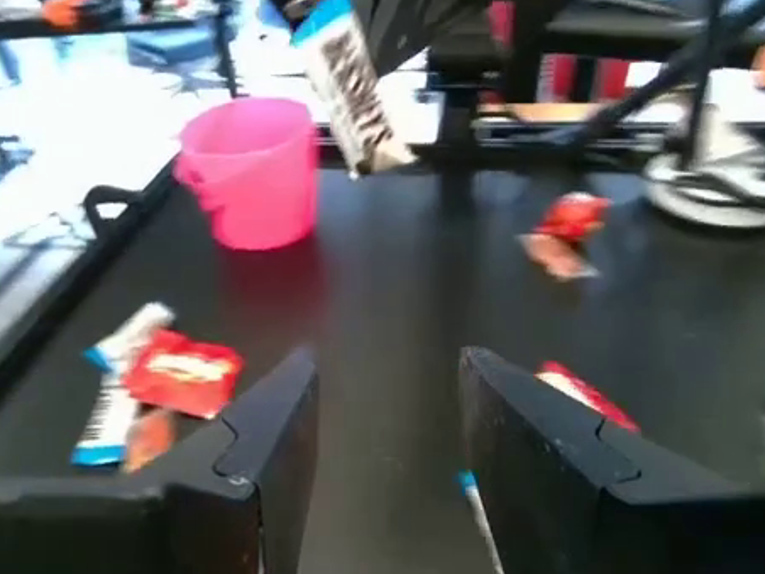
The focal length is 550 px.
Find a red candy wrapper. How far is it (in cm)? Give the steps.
Pixel: (183, 375)
Opposite edges: (137, 360), (233, 389)
Apparent size = √((233 − 137)² + (389 − 360)²) = 100 px
True size ≈ 8.3 cm
Distance = focal length × true size ÷ apparent size = 550 × 8.3 ÷ 100 = 45.6 cm
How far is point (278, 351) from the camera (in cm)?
45.6
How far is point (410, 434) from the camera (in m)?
0.379
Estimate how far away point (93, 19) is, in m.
1.867
